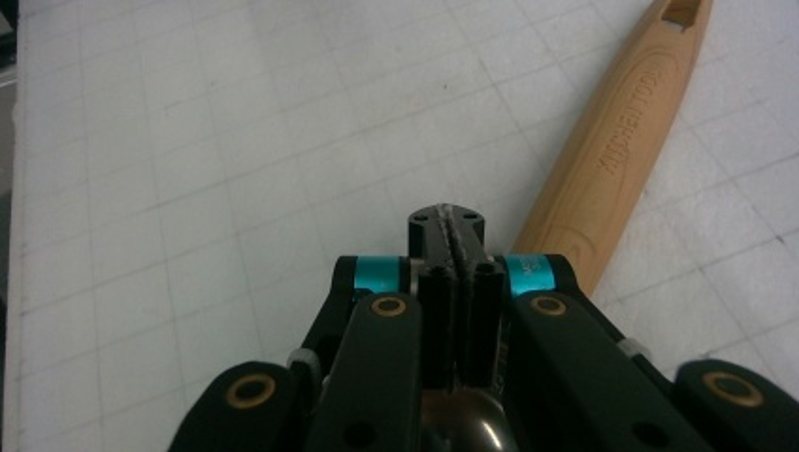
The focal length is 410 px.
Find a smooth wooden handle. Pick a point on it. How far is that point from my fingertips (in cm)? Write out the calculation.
Where the fingertips would meet: at (432, 249), depth: about 11.2 cm
Smooth wooden handle: at (577, 217), depth: about 10.5 cm
Ahead = object depth - fingertip depth = 10.5 - 11.2 = -0.7 cm
Right of the fingertips: about 3.7 cm
Down from the fingertips: about -0.8 cm
Total distance = sqrt(ahead^2 + right^2 + down^2) = sqrt((-0.7)^2 + 3.7^2 + (-0.8)^2) = 3.8 cm
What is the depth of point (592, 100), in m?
0.124
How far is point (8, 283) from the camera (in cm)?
13.0
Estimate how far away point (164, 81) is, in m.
0.155
